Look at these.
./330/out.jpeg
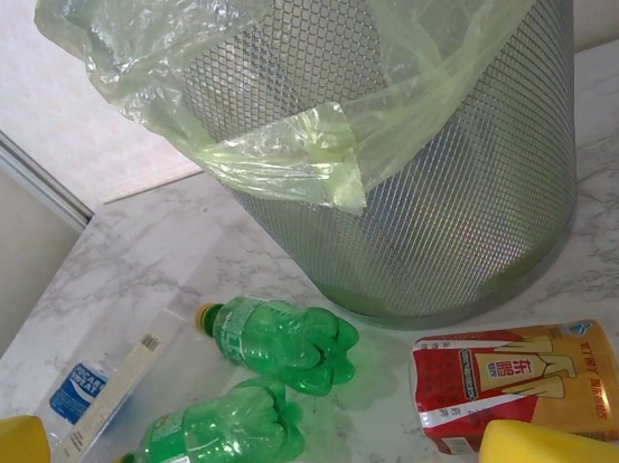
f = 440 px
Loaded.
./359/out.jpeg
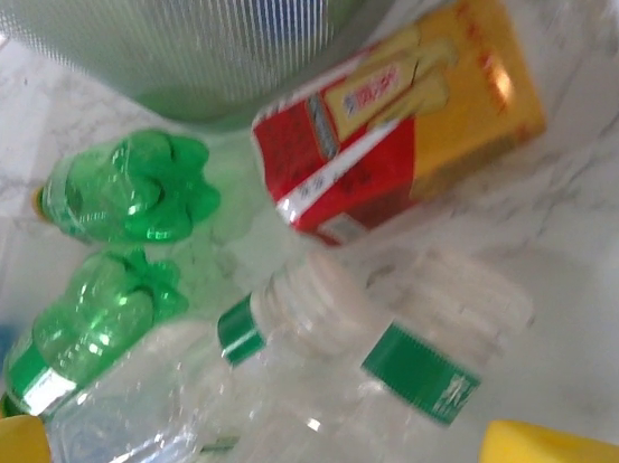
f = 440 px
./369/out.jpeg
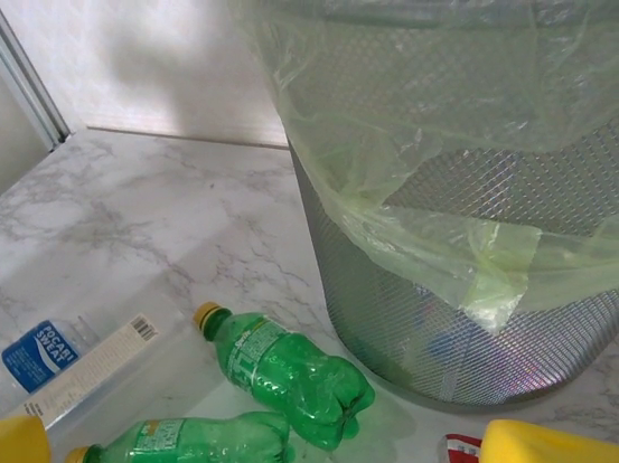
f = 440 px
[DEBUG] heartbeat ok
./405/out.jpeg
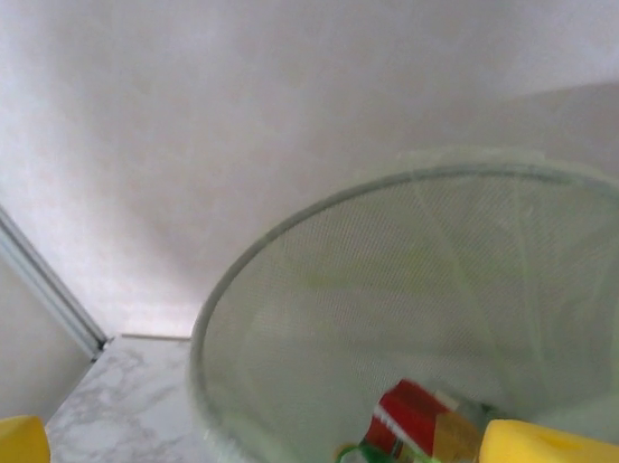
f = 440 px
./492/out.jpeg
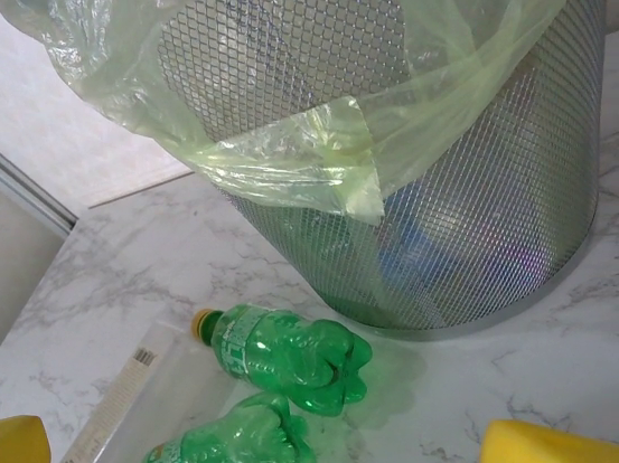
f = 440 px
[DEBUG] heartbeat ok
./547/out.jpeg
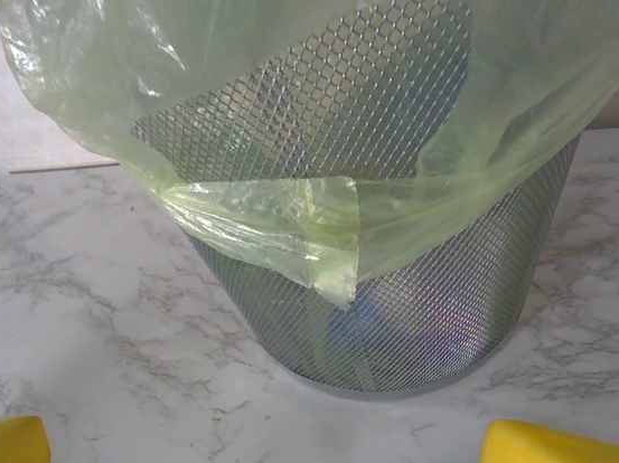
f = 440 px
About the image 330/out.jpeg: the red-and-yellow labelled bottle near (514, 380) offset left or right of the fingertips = right: 12.0 cm
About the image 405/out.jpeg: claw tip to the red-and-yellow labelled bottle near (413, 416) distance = 29.8 cm
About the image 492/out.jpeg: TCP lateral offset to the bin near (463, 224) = right: 9.4 cm
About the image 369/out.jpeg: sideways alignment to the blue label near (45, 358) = left: 17.9 cm
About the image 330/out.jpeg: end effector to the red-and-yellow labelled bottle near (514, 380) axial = 10.1 cm
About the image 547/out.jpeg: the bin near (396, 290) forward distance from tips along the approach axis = 10.2 cm
